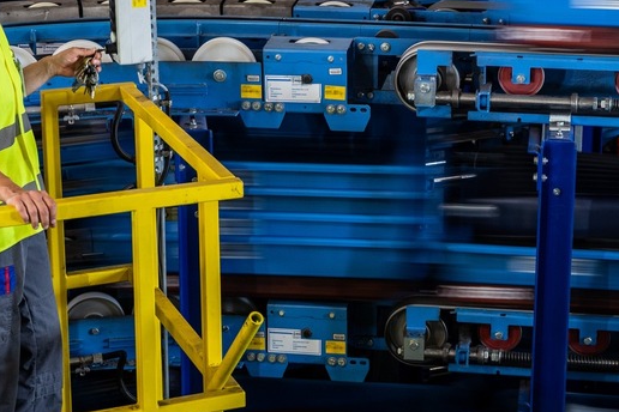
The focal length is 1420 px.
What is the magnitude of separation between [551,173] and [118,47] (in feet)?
4.87

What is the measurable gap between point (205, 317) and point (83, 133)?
234 centimetres

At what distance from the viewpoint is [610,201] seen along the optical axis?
557 centimetres

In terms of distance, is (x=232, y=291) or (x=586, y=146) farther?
(x=586, y=146)

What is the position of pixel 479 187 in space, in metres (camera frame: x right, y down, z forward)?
(0.68, -0.07, 5.66)

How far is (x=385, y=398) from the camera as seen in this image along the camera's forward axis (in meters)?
6.01

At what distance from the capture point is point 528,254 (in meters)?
5.37

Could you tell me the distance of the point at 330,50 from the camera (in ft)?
17.3

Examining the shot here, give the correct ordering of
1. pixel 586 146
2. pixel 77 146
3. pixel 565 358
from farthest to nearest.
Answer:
pixel 586 146
pixel 77 146
pixel 565 358

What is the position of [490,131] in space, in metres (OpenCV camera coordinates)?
(0.81, -0.34, 6.32)

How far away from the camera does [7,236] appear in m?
3.62

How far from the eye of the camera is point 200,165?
3.55m

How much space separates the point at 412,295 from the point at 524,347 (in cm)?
48

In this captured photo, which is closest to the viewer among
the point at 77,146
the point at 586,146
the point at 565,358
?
the point at 565,358

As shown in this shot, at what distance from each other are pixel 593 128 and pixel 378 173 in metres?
1.70

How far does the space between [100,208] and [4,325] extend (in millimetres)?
571

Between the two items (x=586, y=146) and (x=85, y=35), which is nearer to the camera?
(x=85, y=35)

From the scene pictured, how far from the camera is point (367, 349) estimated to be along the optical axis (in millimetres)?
5656

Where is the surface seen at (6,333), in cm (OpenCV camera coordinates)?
(-78, 33, 373)

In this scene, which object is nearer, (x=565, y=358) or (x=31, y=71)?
(x=31, y=71)

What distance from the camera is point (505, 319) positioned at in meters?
5.30

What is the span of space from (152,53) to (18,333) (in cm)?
118

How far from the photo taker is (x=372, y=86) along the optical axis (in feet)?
17.7
